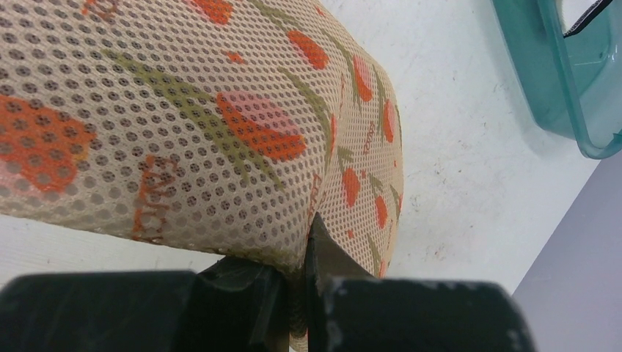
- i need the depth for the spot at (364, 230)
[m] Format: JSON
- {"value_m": 0.183}
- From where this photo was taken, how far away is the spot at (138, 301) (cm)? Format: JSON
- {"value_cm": 3.1}
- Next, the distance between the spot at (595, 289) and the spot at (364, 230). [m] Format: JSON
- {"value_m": 0.623}
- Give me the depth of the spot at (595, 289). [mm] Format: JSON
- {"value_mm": 553}
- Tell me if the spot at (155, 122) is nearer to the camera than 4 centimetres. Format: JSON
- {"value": false}
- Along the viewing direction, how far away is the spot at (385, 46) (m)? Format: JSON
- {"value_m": 0.350}
